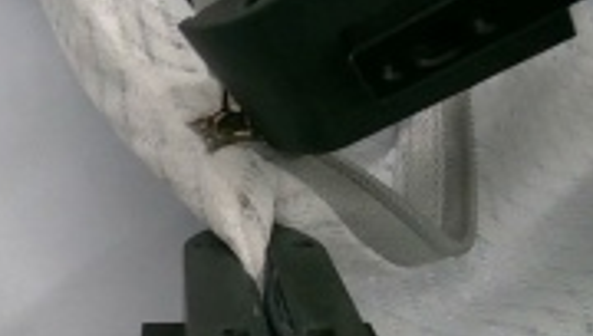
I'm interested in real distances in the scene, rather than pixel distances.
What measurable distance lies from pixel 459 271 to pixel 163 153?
0.058 meters

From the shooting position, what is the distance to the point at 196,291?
0.081 m

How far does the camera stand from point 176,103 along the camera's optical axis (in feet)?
0.305

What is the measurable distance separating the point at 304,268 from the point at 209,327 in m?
0.017

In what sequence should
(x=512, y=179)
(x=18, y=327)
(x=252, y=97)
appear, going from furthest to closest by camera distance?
(x=512, y=179) > (x=18, y=327) > (x=252, y=97)

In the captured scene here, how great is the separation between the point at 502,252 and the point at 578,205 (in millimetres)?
23

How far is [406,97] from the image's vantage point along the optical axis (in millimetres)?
86

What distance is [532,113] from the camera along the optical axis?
15.8cm

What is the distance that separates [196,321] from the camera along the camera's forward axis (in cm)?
7.5

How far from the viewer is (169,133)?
0.091 m

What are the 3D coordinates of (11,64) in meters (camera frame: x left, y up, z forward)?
(0.059, 0.022, 0.144)

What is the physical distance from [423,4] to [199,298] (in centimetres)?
3.9

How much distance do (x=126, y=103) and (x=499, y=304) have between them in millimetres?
73

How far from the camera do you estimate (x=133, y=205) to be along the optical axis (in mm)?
130

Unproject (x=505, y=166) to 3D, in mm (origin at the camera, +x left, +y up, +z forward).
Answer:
(-39, 0, 147)

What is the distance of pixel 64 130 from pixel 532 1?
0.298ft

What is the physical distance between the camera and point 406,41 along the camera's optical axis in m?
0.081

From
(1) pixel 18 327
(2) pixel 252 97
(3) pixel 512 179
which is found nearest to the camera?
(2) pixel 252 97

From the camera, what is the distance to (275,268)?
86 mm

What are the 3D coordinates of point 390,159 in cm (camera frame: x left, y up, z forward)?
(-1.7, 0.1, 13.9)

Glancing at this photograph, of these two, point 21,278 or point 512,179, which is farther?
point 512,179

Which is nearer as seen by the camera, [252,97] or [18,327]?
[252,97]

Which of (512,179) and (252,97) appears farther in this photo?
(512,179)
